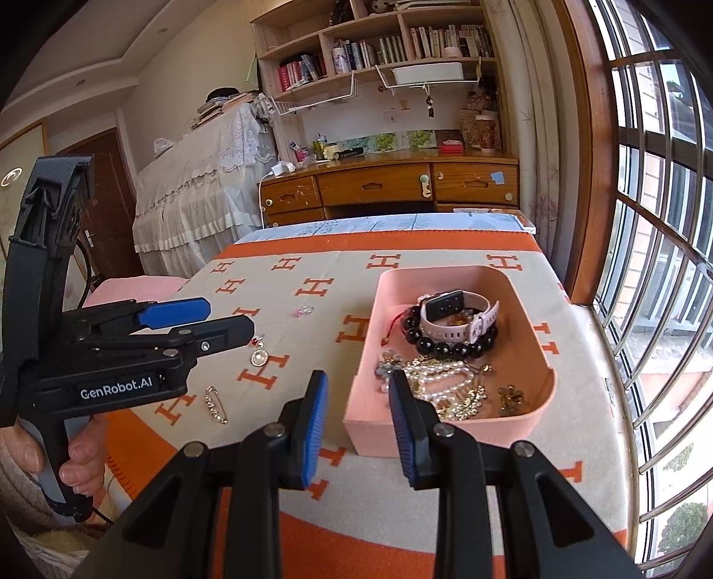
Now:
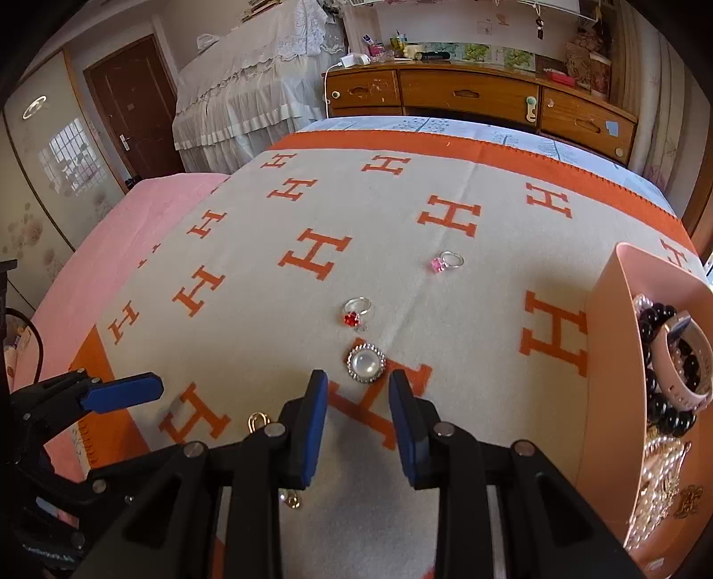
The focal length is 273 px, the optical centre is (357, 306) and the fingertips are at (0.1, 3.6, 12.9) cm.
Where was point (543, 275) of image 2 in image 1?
[359, 305]
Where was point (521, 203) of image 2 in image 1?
[362, 269]
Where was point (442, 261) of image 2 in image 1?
[302, 311]
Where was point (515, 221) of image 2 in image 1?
[352, 281]
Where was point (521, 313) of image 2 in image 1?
[340, 326]
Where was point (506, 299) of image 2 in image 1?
[333, 321]
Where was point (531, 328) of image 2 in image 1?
[344, 331]
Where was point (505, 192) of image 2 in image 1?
[354, 265]
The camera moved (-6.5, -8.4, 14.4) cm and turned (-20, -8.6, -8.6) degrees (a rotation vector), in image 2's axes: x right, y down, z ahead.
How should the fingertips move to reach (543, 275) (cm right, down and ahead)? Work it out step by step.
Match in image 1: (359, 305)
Lens distortion: too large to triangulate
Depth by eye ≈ 14.8 cm
Right of the camera ≈ 12.2 cm
Down from the camera ≈ -2.1 cm
Offset = (right, down, depth) - fingertips = (12.2, -2.1, 14.8) - (0.1, 3.6, 12.9) = (12.1, -5.7, 1.9) cm
Between the fingers? no
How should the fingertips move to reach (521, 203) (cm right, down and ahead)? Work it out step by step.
Match in image 1: (362, 269)
Lens distortion: too large to triangulate
Depth by eye ≈ 19.5 cm
Right of the camera ≈ 14.4 cm
Down from the camera ≈ -9.1 cm
Offset = (right, down, depth) - fingertips = (14.4, -9.1, 19.5) - (0.1, 3.6, 12.9) = (14.3, -12.7, 6.6) cm
Between the fingers? no
